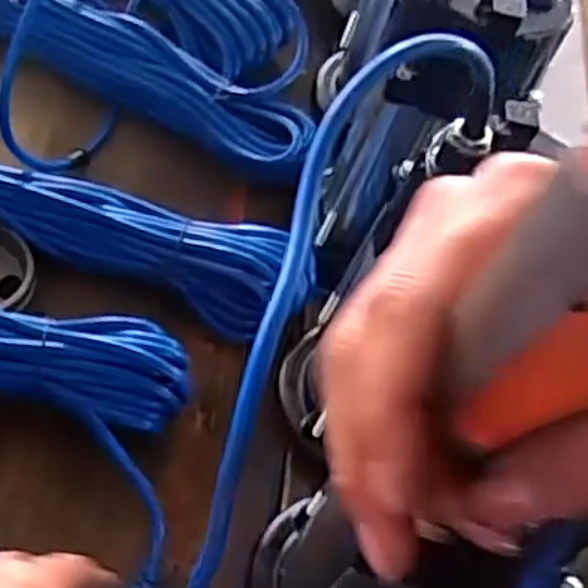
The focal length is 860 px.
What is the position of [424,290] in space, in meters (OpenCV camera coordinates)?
(0.027, 0.000, 0.194)

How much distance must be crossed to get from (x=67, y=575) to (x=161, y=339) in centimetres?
23.2

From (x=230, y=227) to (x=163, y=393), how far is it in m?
0.145

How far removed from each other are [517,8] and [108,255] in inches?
11.57

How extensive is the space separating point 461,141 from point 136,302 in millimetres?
285

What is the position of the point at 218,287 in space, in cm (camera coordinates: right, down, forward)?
(-5.3, -0.4, 60.1)

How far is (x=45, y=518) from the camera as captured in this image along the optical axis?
494 millimetres

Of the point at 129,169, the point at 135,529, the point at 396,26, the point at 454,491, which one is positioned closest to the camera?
the point at 454,491

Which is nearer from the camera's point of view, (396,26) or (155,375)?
(155,375)

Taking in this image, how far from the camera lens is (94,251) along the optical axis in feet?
1.961

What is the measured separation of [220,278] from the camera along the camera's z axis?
1.969 ft

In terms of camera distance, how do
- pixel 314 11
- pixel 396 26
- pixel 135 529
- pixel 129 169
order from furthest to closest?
pixel 314 11 > pixel 129 169 > pixel 396 26 > pixel 135 529

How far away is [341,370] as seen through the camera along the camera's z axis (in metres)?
0.198

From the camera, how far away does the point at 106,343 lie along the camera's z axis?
51.2 cm

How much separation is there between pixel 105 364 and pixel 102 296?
10.1 cm

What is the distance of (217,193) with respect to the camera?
2.335 ft

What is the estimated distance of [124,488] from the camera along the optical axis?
502mm

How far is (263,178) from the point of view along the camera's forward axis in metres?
0.702

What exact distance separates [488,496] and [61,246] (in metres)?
0.444

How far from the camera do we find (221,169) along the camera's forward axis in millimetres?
717

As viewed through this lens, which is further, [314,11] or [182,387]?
[314,11]

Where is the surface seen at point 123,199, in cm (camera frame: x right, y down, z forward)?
(-12.2, -6.7, 61.0)
